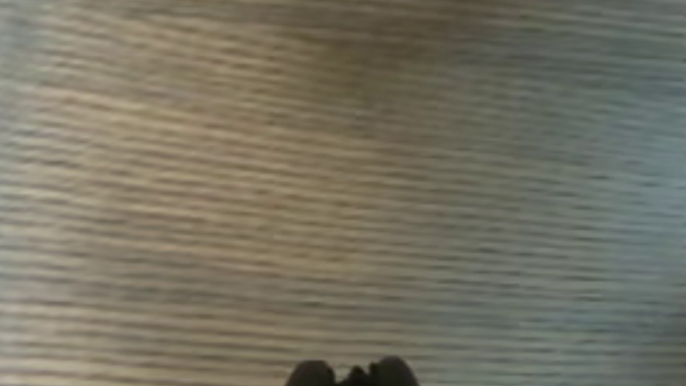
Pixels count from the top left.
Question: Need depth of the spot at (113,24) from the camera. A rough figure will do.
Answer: 13 centimeters.

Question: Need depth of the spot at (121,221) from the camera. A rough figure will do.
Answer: 14 centimeters.

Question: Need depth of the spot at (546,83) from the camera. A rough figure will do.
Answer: 16 centimeters.

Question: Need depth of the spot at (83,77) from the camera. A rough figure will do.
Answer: 13 centimeters.

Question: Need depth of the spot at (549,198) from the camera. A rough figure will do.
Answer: 16 centimeters.

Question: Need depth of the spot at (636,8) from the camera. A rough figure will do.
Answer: 16 centimeters.

